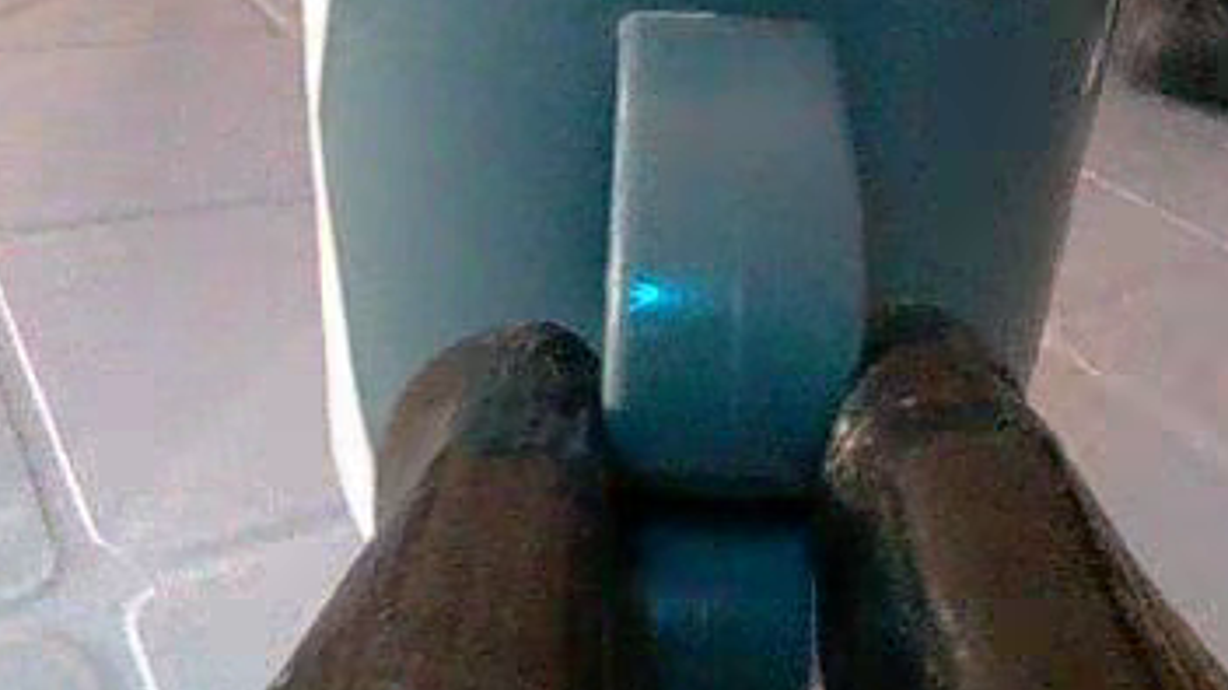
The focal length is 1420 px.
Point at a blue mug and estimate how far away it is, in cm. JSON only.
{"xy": [708, 29], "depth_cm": 10.4}
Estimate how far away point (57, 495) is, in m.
0.185
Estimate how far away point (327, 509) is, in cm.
18.9
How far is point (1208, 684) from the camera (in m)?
0.064
